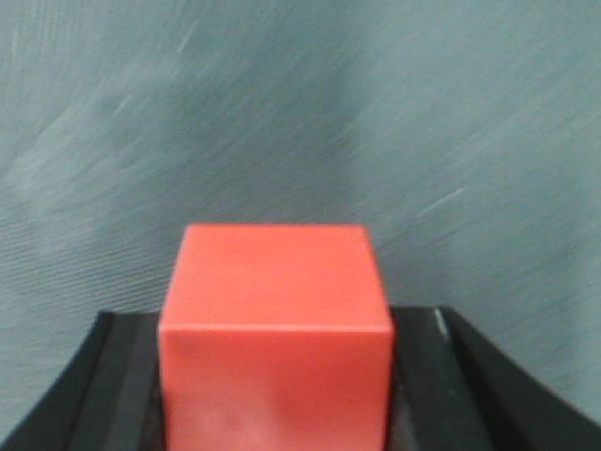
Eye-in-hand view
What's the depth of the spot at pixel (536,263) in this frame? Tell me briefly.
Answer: Somewhere near 0.189 meters.
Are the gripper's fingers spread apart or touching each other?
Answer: The gripper's fingers are spread apart.
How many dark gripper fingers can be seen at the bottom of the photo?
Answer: There are two dark gripper fingers.
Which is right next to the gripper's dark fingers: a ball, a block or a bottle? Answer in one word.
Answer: Block
